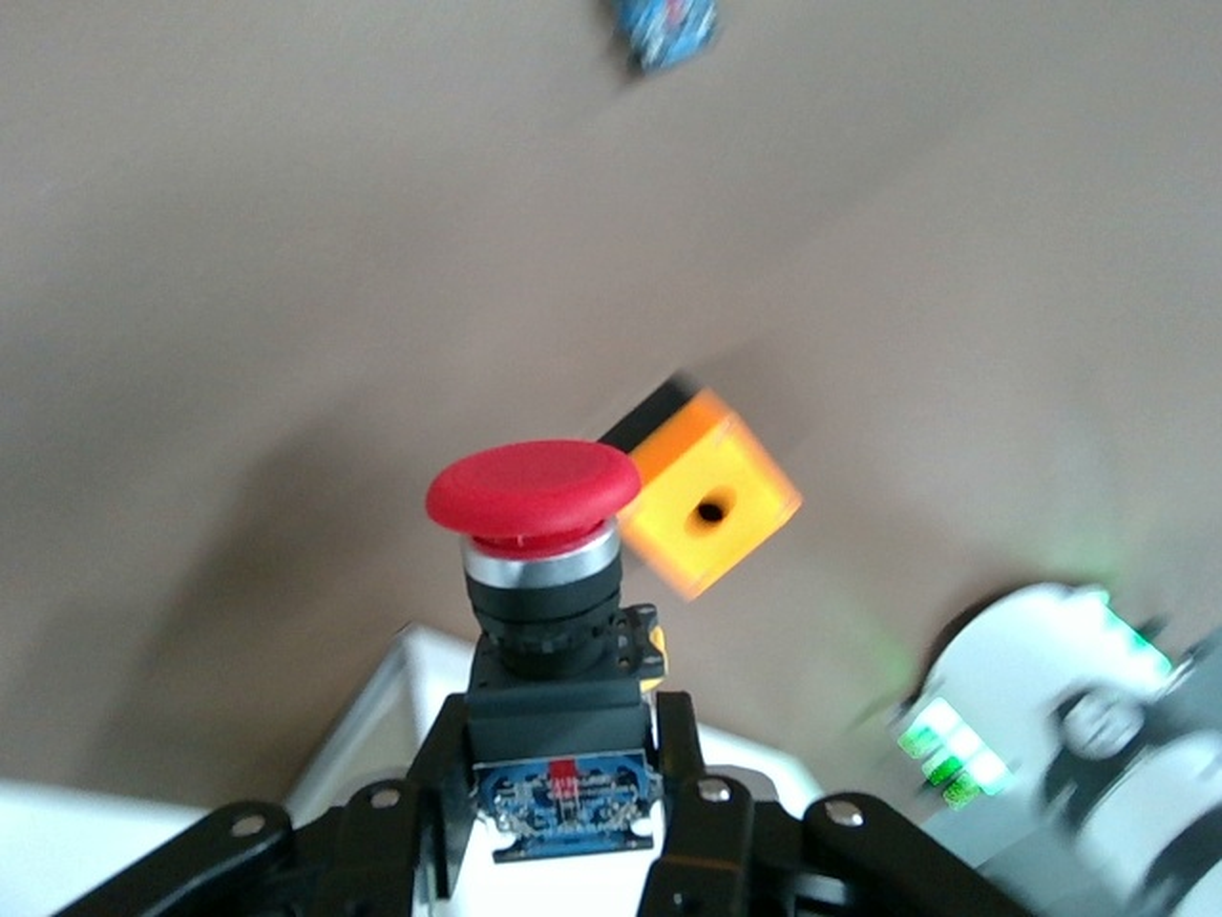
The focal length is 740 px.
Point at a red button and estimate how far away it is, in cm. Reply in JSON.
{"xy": [537, 497], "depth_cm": 13.1}
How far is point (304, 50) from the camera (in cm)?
28.5
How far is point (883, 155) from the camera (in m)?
0.38
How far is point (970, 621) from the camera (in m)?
0.59
